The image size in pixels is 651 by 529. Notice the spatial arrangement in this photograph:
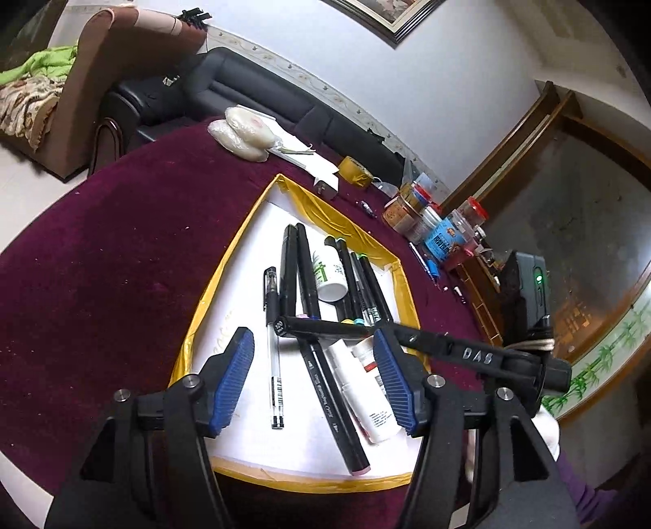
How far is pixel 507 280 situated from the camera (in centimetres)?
16.8

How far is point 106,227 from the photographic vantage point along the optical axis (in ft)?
0.475

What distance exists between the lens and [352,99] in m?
1.441

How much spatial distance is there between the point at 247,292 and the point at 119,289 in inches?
4.09

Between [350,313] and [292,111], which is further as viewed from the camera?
[292,111]

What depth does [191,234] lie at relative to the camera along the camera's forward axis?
20.3 cm

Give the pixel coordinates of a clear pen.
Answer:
(274, 358)

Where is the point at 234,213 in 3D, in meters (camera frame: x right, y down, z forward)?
(-0.085, -0.059, 0.260)

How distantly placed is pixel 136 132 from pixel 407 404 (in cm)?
127.5

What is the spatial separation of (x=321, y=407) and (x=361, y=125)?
71.58 inches

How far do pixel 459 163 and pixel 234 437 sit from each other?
2.222 metres

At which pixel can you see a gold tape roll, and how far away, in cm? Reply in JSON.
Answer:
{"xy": [356, 173], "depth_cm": 65.0}

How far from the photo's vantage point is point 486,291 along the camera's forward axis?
1093mm

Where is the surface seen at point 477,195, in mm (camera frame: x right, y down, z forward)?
(1198, -523, 1486)

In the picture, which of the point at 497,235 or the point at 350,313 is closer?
the point at 350,313

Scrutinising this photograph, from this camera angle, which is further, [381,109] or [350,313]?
[381,109]

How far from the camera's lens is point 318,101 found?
1.343 m

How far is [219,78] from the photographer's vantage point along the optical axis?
1104 millimetres

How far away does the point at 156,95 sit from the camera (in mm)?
826

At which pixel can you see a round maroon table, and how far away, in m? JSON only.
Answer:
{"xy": [122, 265], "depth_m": 0.141}

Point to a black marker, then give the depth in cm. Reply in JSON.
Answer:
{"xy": [326, 326], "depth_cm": 19.8}
